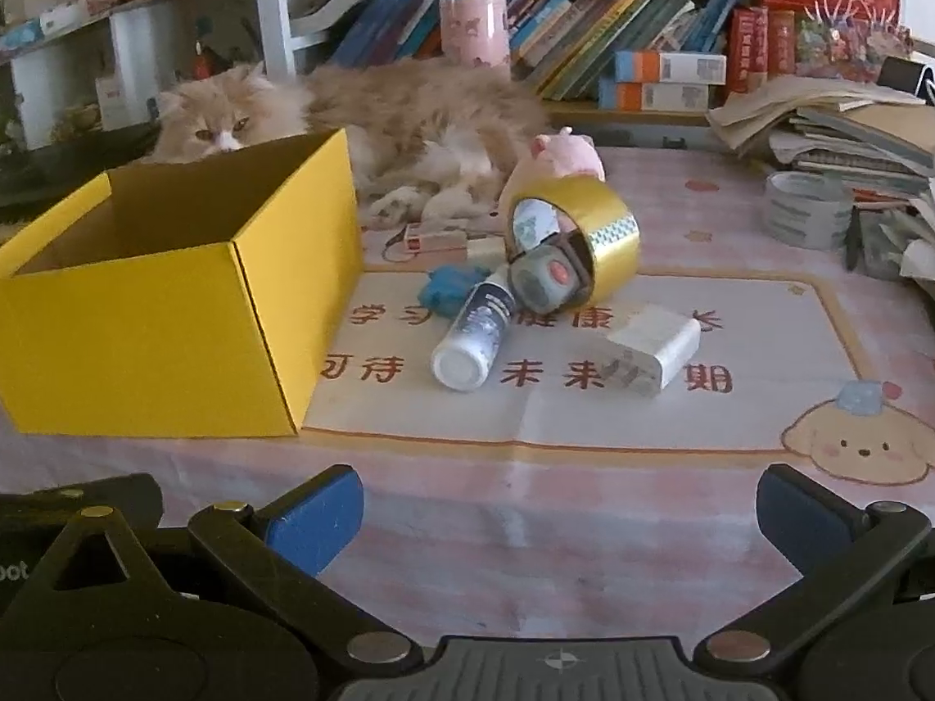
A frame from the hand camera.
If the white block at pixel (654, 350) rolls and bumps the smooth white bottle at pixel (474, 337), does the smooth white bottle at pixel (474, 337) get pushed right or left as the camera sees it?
left
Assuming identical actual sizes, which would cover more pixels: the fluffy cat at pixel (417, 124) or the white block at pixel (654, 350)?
the white block
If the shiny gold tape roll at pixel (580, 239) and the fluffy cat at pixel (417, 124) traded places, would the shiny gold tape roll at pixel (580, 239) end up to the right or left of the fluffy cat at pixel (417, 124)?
left
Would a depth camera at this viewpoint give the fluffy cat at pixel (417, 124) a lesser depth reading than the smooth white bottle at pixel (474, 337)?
no
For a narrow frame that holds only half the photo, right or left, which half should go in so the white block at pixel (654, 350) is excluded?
left
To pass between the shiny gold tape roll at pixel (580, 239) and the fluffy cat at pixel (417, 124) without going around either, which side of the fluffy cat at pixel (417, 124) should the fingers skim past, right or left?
right
